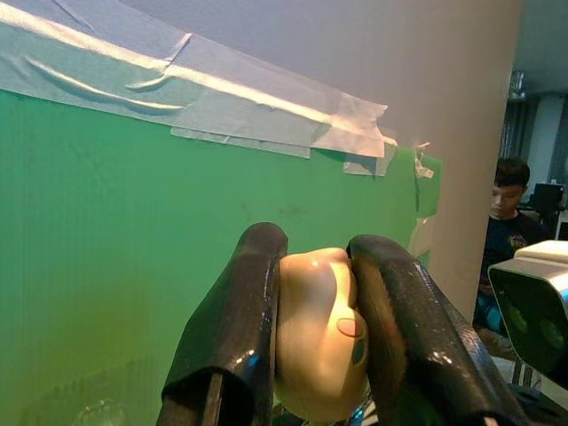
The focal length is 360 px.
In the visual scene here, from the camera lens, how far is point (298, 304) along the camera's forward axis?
0.246 feet

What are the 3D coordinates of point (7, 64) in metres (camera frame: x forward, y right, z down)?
(0.121, -0.096, -0.051)

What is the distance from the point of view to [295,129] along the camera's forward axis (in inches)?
9.58

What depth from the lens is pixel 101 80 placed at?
145 millimetres

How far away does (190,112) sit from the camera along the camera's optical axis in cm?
17.9

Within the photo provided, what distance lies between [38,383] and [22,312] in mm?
31

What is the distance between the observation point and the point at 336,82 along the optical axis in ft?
0.91

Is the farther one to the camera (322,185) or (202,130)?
(322,185)

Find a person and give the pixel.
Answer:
[506,213]

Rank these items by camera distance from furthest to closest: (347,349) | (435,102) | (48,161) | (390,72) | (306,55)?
(435,102) > (390,72) > (306,55) > (48,161) > (347,349)

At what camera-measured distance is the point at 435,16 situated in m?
0.41

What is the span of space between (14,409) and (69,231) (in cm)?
7.1

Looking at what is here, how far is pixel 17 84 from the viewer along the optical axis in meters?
0.12

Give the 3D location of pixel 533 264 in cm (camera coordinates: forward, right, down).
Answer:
(12.9, 8.9, 1.8)

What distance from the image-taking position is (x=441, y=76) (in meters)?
0.45

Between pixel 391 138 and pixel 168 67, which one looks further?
pixel 391 138

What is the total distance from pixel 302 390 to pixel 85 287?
0.12 metres
